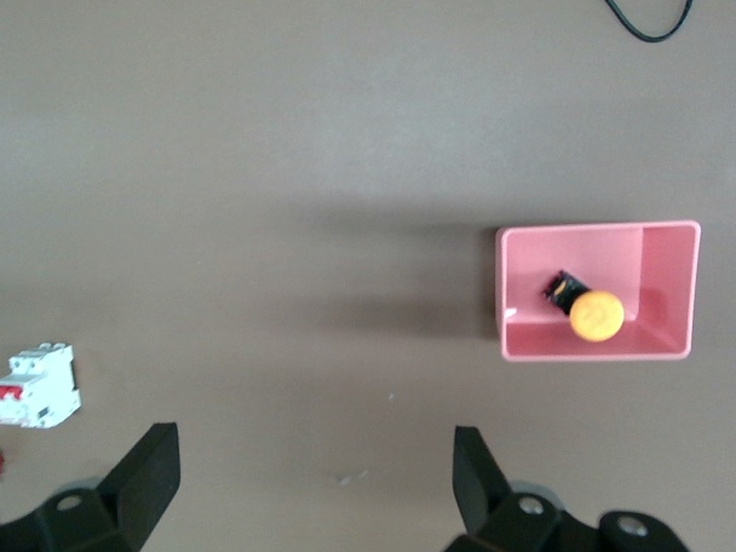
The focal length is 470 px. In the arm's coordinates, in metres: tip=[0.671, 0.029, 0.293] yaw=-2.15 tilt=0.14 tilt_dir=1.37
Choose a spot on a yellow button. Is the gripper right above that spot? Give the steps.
Yellow button: at (593, 316)
Where the gripper would land: (378, 278)
Offset right in the picture ~ 0.170 m
Offset up in the picture ~ -0.012 m
Picture right, in the arm's axes = (cos(yaw), sin(yaw)) = (cos(-2.15), sin(-2.15)) = (-0.547, -0.837)
Picture up, in the arm's axes = (-sin(yaw), cos(yaw)) = (0.837, -0.547)
Move = offset right * picture right + offset up * picture up = 0.170 * (-0.547, -0.837) + (-0.012) * (0.837, -0.547) = (-0.103, -0.136) m
Target = tip + move = (0.671, 0.029) + (-0.103, -0.136) = (0.568, -0.107) m
Length of the move = sqrt((-0.103)**2 + (-0.136)**2) = 0.171 m
Lined up (within 0.02 m)? 0.171 >= 0.02, so no
